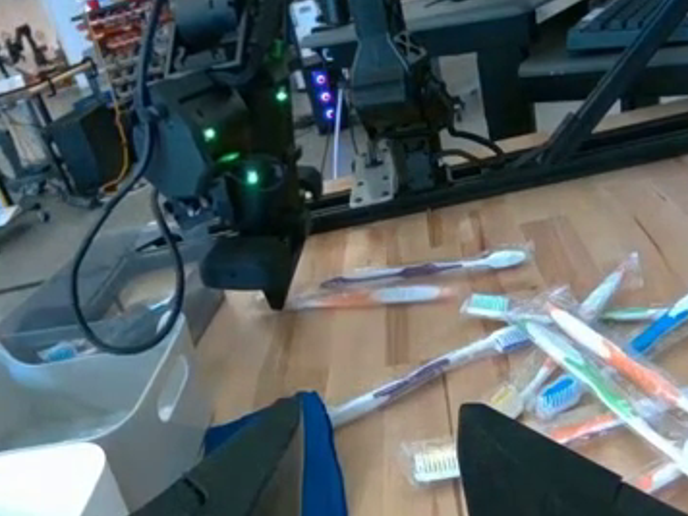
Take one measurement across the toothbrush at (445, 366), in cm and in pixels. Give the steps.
True size ≈ 15.0 cm
Opposite edges: (332, 416), (523, 333)
Size in the image = √((523 − 332)² + (416 − 333)²) = 208 px
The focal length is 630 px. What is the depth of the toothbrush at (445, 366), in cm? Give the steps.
Distance = focal length × true size / size in the image = 630 × 15.0 / 208 = 45.4 cm
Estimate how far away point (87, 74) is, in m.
4.77
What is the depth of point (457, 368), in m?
0.44
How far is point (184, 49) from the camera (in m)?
0.44
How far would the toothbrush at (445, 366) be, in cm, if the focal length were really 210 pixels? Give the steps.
Distance = focal length × true size / size in the image = 210 × 15.0 / 208 = 15.1 cm
